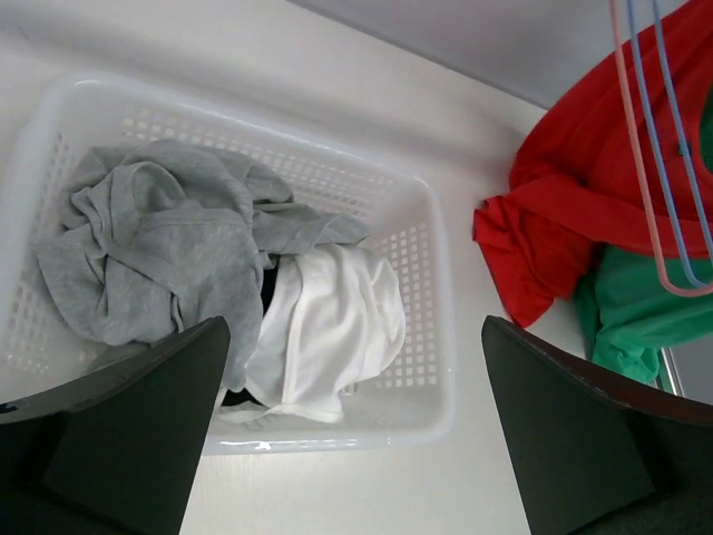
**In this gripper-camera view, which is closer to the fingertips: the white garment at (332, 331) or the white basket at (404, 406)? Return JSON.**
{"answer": "white garment"}

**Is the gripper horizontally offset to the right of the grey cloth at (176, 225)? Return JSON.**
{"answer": true}

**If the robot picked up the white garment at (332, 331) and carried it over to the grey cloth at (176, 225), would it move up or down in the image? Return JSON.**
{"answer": "up"}

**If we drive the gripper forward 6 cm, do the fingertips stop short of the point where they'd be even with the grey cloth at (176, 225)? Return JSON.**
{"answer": true}

